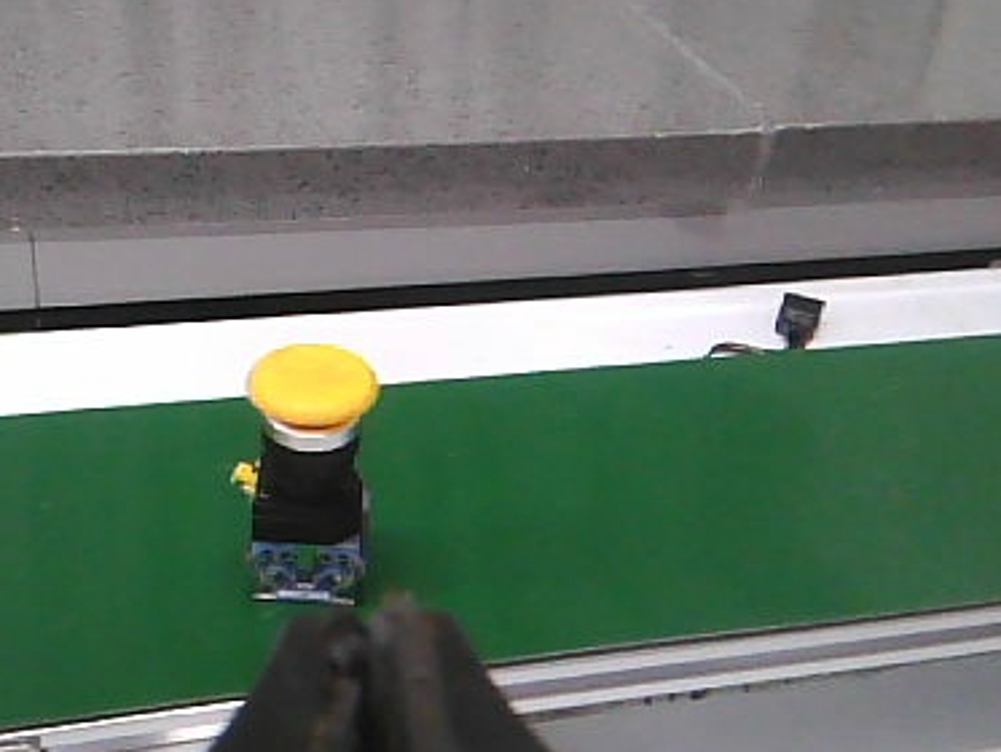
Operator: Does the yellow button located at 312,388 measure less than 2 cm from side to side?
Robot: no
Operator: Give me the depth of the yellow button located at 312,388. Report lengths in centimetres. Roughly is fine. Leave out the unit.
Robot: 37
